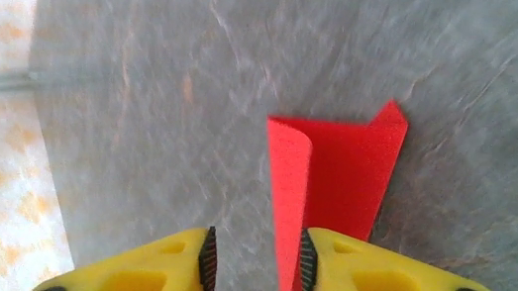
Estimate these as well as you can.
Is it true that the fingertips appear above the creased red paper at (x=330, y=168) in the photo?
No.
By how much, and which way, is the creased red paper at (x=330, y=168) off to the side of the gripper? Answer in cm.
2.8 cm right to line up with the creased red paper at (x=330, y=168).
